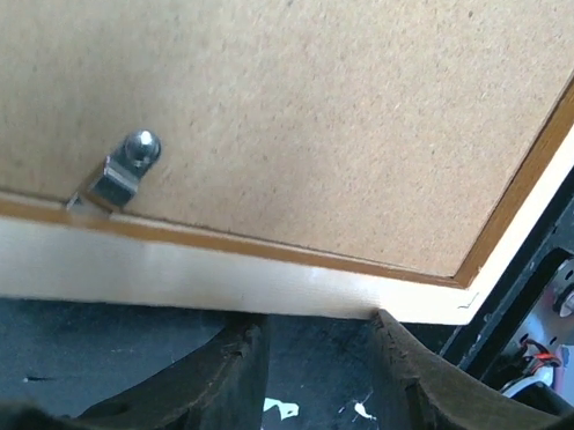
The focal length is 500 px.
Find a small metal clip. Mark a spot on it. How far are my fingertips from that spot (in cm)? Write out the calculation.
Where the fingertips would meet: at (316, 314), depth ≈ 14.9 cm
Small metal clip: at (110, 186), depth ≈ 10.0 cm
Forward = object depth − fingertip depth = 10.0 − 14.9 = -4.9 cm
Right of the fingertips ≈ -4.0 cm
Down from the fingertips ≈ -3.1 cm
Distance = √(forward² + right² + down²) = √((-4.9)² + (-4.0)² + (-3.1)²) = 7.0 cm
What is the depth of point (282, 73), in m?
0.110
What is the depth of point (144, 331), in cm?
13.0
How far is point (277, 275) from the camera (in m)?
0.131
